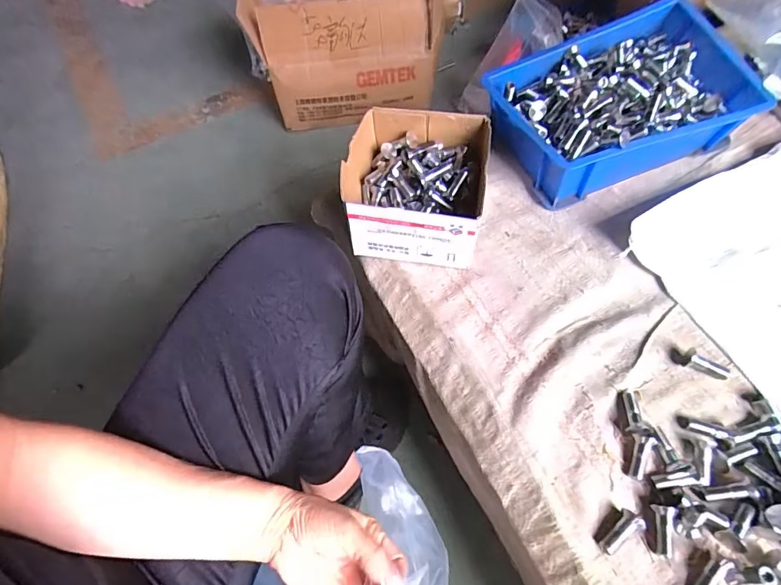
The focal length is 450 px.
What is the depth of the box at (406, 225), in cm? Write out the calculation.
Edge pixels: (413, 109), (414, 263)
Physical span ≈ 16.7 cm
Span in the image = √((414 − 413)² + (263 − 109)²) = 154 px
Depth = focal length × physical span / span in the image = 450 × 16.7 / 154 = 48.8 cm
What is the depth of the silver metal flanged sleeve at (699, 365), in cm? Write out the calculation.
Edge pixels: (669, 350), (730, 373)
Physical span ≈ 6.0 cm
Span in the image = √((730 − 669)² + (373 − 350)²) = 65 px
Depth = focal length × physical span / span in the image = 450 × 6.0 / 65 = 41.5 cm
